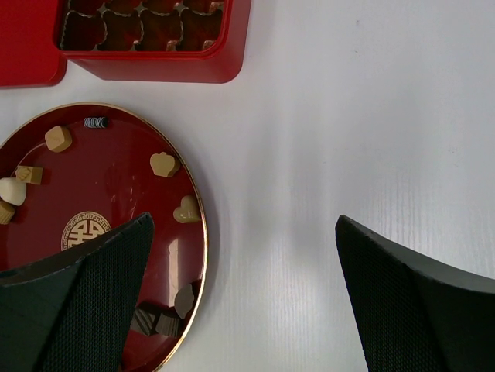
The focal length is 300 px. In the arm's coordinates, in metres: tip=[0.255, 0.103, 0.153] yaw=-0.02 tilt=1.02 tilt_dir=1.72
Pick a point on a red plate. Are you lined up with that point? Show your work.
Red plate: at (102, 176)
Going straight down, the gripper lands at: (285, 223)
Error right in the picture ~ -0.202 m
Error up in the picture ~ 0.050 m
Picture right, in the arm's axes = (cos(yaw), sin(yaw)) = (cos(-0.02), sin(-0.02)) = (1.000, -0.020)
Picture up, in the arm's axes = (-sin(yaw), cos(yaw)) = (0.020, 1.000)
Move = error right * picture right + error up * picture up = -0.202 * (1.000, -0.020) + 0.050 * (0.020, 1.000) = (-0.201, 0.054) m
Target = tip + move = (0.255, 0.103) + (-0.201, 0.054) = (0.054, 0.157) m
Distance to move = sqrt((-0.201)**2 + 0.054**2) = 0.208 m
Lined up (within 0.02 m)? 0.208 >= 0.02, so no
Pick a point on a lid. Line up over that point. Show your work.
Lid: at (32, 61)
Going straight down, the gripper lands at: (285, 223)
Error right in the picture ~ -0.314 m
Error up in the picture ~ 0.199 m
Picture right, in the arm's axes = (cos(yaw), sin(yaw)) = (cos(-0.02), sin(-0.02)) = (1.000, -0.020)
Picture up, in the arm's axes = (-sin(yaw), cos(yaw)) = (0.020, 1.000)
Move = error right * picture right + error up * picture up = -0.314 * (1.000, -0.020) + 0.199 * (0.020, 1.000) = (-0.310, 0.205) m
Target = tip + move = (0.255, 0.103) + (-0.310, 0.205) = (-0.055, 0.308) m
Distance to move = sqrt((-0.310)**2 + 0.205**2) = 0.372 m
Lined up before the move (within 0.02 m)? 0.372 >= 0.02, so no
